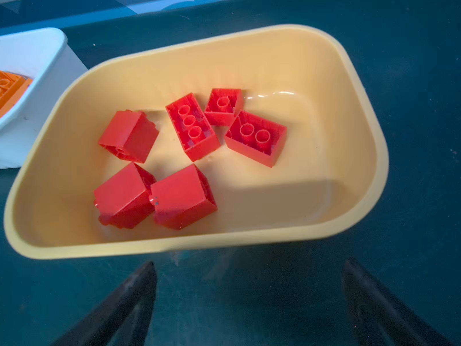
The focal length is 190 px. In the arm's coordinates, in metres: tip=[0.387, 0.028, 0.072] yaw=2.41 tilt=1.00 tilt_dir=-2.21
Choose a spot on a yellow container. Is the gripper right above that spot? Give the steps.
Yellow container: at (301, 199)
Where the gripper would land: (254, 280)
Error right in the image ≈ 0.043 m
Error up in the image ≈ 0.057 m
Image right, in the arm's axes = (cos(yaw), sin(yaw)) = (cos(2.41), sin(2.41)) = (-0.744, 0.668)
Image up, in the arm's axes = (-sin(yaw), cos(yaw)) = (-0.668, -0.744)
Move = error right · image right + error up · image up = 0.043 · (-0.744, 0.668) + 0.057 · (-0.668, -0.744) = (-0.070, -0.014) m
Goal = tip + move = (0.387, 0.028) + (-0.070, -0.014) = (0.317, 0.014) m
Length of the move = √((-0.070)² + (-0.014)²) = 0.071 m
Lined up (within 0.02 m)? 0.071 ≥ 0.02, so no
